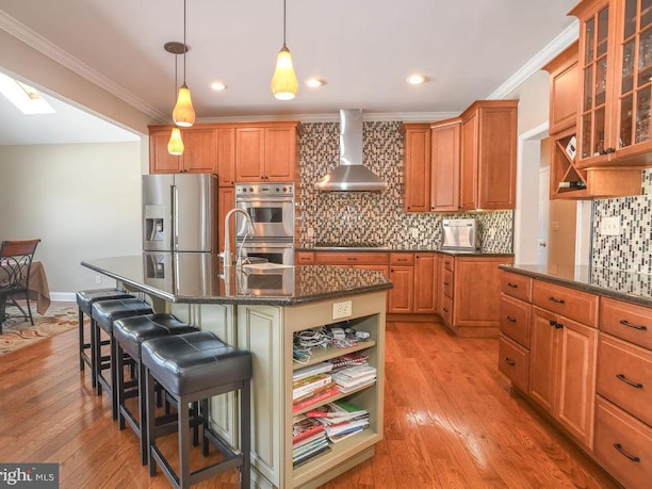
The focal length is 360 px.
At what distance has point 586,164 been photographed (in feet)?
6.95

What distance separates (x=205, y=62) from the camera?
10.6 ft

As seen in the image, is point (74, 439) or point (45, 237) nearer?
point (74, 439)

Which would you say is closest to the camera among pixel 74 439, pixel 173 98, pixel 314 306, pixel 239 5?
pixel 314 306

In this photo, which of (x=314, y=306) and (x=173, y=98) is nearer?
(x=314, y=306)

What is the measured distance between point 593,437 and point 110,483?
2.21 metres

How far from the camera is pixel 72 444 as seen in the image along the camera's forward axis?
1.88 m

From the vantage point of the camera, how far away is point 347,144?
4.58 meters

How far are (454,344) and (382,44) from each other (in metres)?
2.85

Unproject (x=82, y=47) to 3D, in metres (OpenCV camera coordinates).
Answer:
(-2.03, -1.64, 2.96)

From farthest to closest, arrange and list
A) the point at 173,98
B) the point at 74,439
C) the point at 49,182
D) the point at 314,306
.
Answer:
1. the point at 49,182
2. the point at 173,98
3. the point at 74,439
4. the point at 314,306

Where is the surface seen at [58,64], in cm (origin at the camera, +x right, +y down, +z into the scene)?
(-232, -156, 309)

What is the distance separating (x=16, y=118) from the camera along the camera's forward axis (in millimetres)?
4913

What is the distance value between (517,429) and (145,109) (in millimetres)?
4919

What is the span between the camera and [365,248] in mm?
4312

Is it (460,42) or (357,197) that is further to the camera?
(357,197)

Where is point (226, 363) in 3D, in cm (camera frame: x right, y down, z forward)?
(-39, 47, 141)

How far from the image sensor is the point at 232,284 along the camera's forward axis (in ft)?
5.42

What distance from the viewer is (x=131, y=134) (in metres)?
5.10

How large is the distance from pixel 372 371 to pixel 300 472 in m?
0.54

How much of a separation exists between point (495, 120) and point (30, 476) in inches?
173

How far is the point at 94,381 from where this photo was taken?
2542 mm

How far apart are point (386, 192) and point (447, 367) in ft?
8.30
